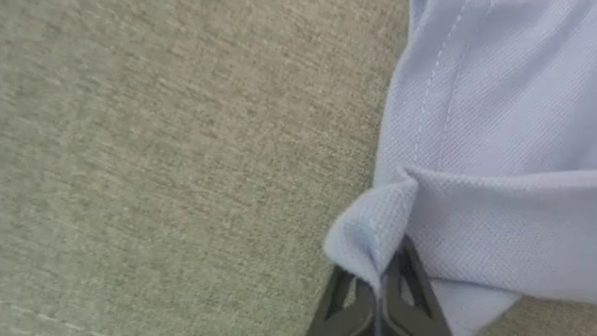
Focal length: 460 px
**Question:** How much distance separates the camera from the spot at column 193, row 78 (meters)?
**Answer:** The spot at column 193, row 78 sits about 0.124 m away.

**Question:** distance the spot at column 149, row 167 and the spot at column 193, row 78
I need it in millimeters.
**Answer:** 25 mm

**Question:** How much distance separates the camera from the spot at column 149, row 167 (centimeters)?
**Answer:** Depth: 12.4 cm.

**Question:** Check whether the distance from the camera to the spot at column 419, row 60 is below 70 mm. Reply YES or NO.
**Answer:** NO

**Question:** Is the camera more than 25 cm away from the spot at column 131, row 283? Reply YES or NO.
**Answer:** NO

